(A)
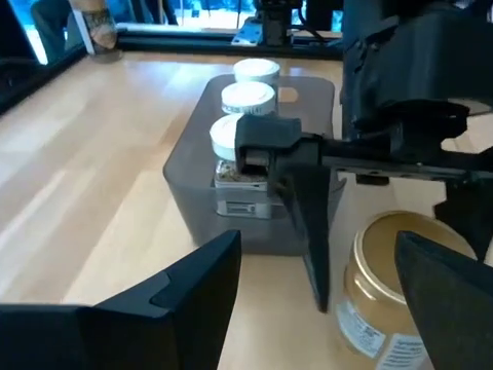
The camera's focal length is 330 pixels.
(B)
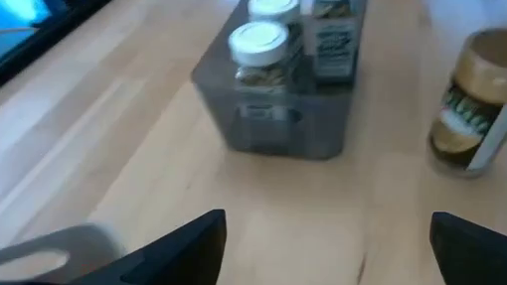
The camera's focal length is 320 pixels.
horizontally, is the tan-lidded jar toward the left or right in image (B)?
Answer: Right
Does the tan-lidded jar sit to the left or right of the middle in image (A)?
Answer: Right
